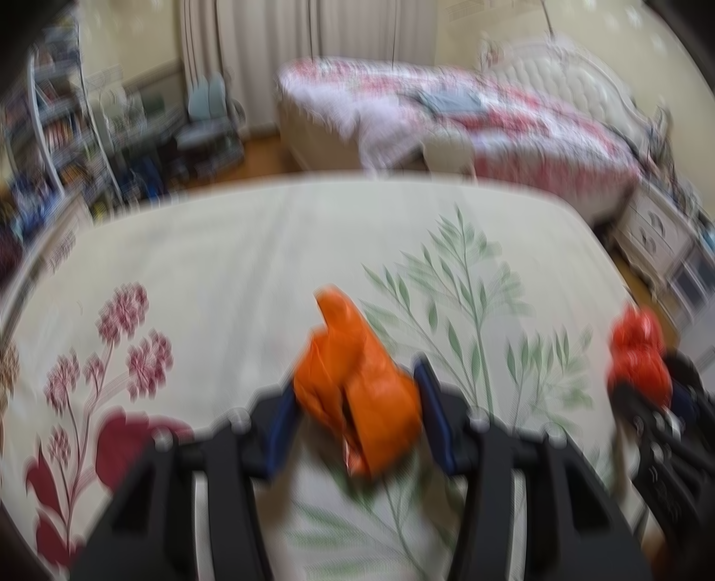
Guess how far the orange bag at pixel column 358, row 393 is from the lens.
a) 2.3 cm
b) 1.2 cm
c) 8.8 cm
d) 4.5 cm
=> c
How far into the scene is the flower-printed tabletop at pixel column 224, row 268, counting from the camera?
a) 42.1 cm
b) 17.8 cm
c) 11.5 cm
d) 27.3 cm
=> b
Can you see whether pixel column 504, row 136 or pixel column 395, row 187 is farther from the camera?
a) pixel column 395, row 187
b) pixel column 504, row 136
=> b
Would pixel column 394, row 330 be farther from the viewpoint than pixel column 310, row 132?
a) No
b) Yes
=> a
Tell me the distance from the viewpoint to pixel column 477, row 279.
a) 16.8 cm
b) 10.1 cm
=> a
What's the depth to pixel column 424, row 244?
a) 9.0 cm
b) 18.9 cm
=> b
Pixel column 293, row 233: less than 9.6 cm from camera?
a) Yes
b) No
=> b
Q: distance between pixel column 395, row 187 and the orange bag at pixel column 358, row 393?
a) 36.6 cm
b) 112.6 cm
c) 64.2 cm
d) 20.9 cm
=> d
